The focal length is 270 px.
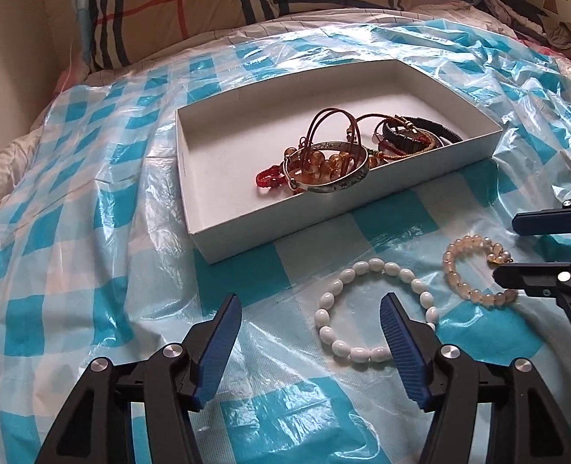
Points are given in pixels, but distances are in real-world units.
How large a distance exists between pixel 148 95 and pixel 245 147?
378 millimetres

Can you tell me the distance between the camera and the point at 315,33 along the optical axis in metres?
0.541

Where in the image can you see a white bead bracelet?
[357, 271]

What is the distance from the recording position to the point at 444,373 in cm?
6.3

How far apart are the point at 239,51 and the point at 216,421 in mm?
676

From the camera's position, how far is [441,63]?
13.19 inches

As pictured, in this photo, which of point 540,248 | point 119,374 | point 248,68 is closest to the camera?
point 119,374

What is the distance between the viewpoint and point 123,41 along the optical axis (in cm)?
57.5

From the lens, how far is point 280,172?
0.213 m

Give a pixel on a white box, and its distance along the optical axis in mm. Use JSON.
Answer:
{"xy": [293, 225], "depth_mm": 176}

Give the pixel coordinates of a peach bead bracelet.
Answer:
[451,271]

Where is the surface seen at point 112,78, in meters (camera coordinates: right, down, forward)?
(-0.550, -0.468, 0.607)

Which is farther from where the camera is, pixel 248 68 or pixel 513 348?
pixel 248 68

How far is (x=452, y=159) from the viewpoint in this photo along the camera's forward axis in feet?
0.614

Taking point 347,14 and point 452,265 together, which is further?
point 347,14

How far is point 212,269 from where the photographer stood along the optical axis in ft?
0.564

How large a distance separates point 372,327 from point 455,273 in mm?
64

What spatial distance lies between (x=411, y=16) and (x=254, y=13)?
500 millimetres

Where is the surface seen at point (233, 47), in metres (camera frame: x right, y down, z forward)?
(-0.142, -0.463, 0.559)

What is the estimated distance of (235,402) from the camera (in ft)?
0.333

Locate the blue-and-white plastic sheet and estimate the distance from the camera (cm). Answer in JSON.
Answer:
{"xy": [92, 251], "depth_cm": 19.3}
